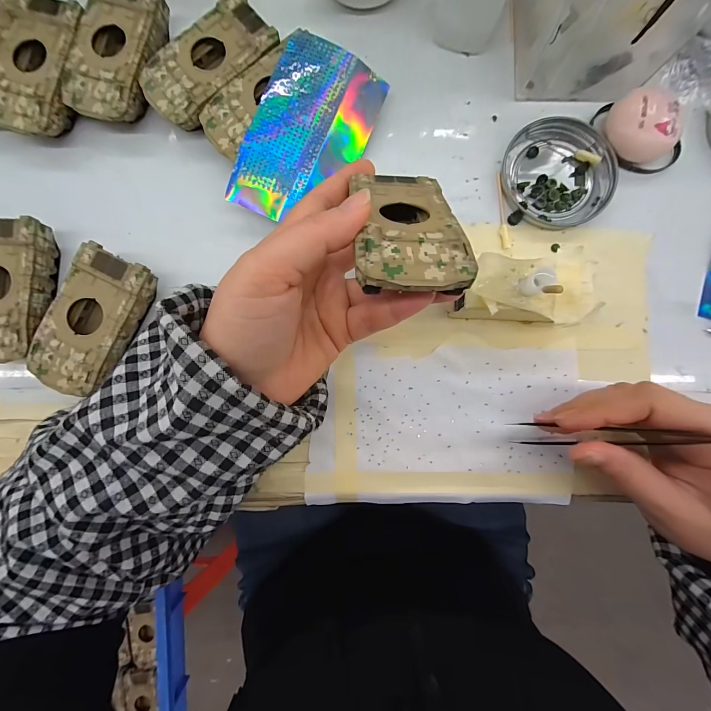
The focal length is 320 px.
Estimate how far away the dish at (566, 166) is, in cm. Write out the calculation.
Endpoints: (499, 175), (618, 174)
Actual size ≈ 8.6 cm
Size in the image = sqrt((618 - 499)^2 + (175 - 174)^2) = 119 px
Depth = focal length * actual size / size in the image = 320 * 8.6 / 119 = 23.1 cm
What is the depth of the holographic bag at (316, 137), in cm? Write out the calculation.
Endpoints: (345, 50), (270, 219)
Actual size ≈ 13.2 cm
Size in the image = sqrt((345 - 270)^2 + (219 - 50)^2) = 185 px
Depth = focal length * actual size / size in the image = 320 * 13.2 / 185 = 22.8 cm
